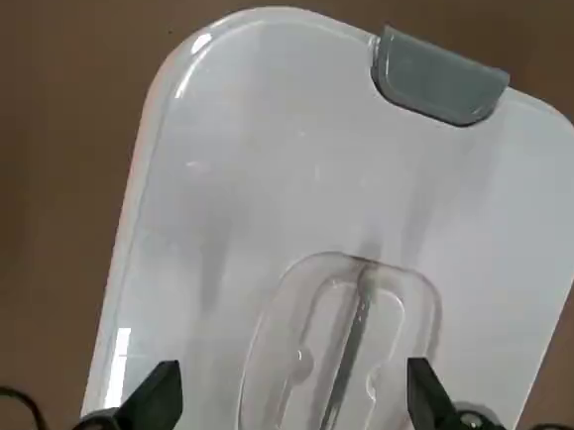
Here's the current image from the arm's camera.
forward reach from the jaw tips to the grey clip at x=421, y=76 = 1.3 in
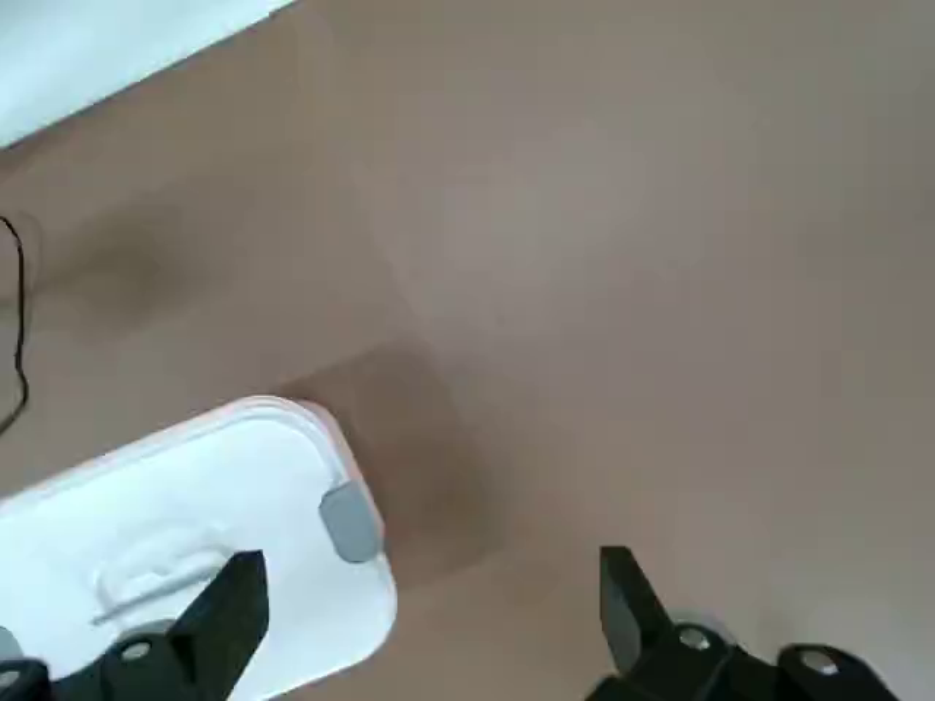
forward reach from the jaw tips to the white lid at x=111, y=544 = 11.3 in
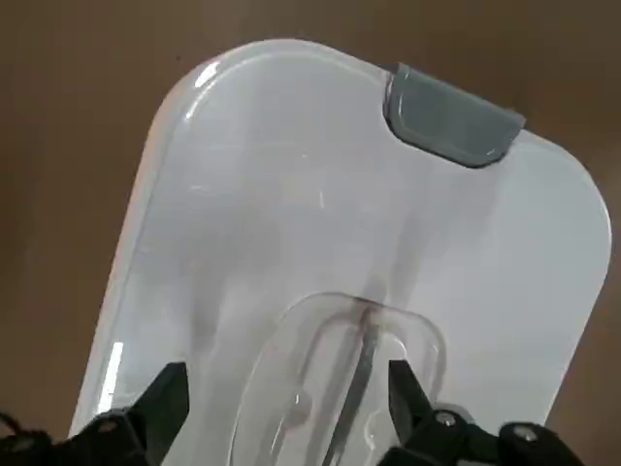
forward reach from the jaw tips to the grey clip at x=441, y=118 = 0.9 in
